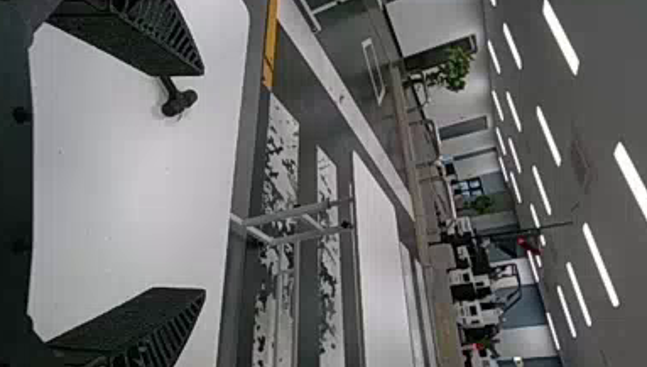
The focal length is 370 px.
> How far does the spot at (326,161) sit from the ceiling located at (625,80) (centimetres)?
I'd say 304.1 centimetres.
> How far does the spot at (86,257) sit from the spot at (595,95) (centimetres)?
I'd say 520.8 centimetres.
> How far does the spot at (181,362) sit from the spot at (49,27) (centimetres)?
I'd say 43.1 centimetres.
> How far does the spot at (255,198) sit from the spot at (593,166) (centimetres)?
I'd say 474.4 centimetres.
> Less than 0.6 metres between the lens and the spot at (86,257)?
Yes.
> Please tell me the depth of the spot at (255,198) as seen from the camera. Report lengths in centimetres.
Maybe 208.6 centimetres.
